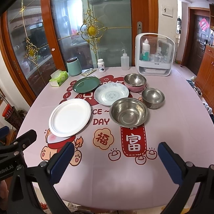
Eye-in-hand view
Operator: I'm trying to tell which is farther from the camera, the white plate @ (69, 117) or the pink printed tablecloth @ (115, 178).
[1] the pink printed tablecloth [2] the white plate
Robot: 2
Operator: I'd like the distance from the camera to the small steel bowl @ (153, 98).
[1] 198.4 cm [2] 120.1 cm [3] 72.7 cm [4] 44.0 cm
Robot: 4
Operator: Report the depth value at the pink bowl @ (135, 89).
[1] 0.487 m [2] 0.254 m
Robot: 1
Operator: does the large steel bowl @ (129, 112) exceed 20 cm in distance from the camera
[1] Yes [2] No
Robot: 1
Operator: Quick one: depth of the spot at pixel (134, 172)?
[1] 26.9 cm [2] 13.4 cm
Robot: 1
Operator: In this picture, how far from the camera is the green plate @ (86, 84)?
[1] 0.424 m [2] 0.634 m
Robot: 2
